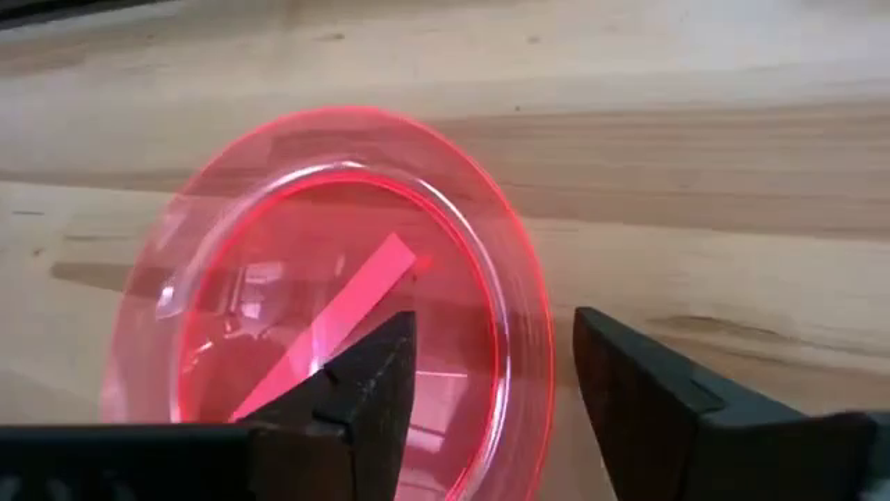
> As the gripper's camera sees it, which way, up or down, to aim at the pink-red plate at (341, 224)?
Nudge it up.
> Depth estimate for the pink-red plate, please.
Close to 15.0 cm.
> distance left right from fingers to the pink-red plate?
Around 4.8 cm left.
